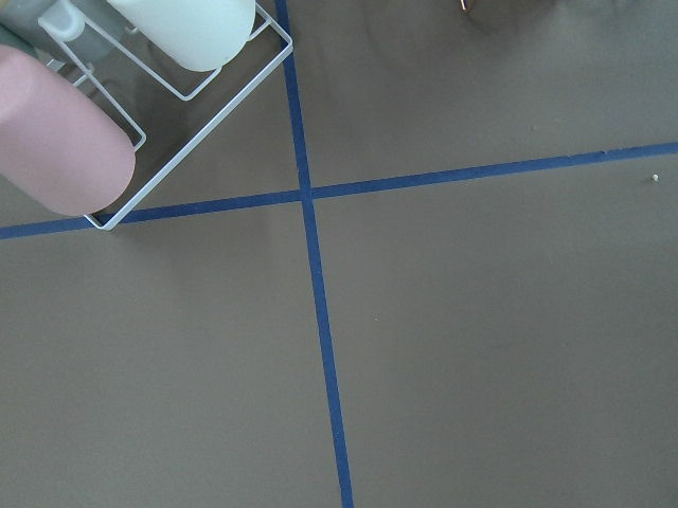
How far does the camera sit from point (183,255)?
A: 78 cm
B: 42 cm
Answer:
B: 42 cm
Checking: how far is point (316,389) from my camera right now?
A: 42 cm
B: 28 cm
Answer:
A: 42 cm
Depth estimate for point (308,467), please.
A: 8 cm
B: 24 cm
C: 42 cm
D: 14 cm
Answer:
C: 42 cm
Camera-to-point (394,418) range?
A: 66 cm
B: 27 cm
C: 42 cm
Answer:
C: 42 cm
